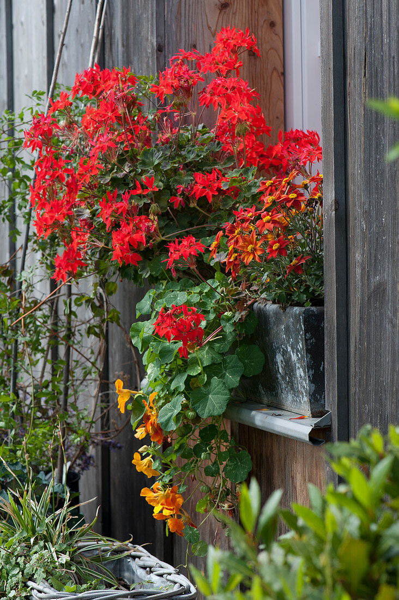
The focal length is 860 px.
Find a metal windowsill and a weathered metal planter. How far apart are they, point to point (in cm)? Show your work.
Metal windowsill: pixel (278, 420), depth ≈ 151.3 cm
Weathered metal planter: pixel (290, 359), depth ≈ 154.2 cm
Offset in the image plane ≈ 10.8 cm
Depth offset = 154.2 − 151.3 = 2.9 cm
Straight-line distance = √(offset in the image plane² + depth offset²) = √(10.8² + 2.9²) = 11.2 cm
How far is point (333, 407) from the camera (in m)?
1.440
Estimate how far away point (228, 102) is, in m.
1.738
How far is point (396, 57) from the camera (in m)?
1.280
